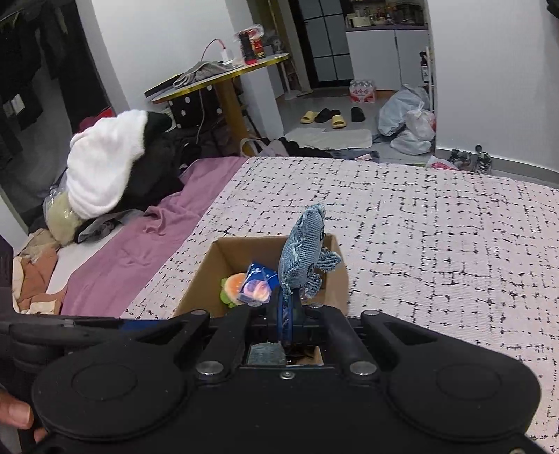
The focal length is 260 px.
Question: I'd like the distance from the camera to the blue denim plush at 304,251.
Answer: 13.9 cm

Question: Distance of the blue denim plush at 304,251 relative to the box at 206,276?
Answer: 19.6 cm

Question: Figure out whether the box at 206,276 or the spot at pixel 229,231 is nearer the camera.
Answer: the box at 206,276

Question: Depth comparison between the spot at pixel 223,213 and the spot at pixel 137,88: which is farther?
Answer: the spot at pixel 137,88

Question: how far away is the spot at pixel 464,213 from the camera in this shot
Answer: 37.4 cm

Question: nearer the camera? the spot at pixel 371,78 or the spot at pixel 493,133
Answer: the spot at pixel 493,133

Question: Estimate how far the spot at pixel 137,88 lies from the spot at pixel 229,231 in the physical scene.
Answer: 142.6 cm

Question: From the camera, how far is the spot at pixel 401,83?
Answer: 204.1 cm

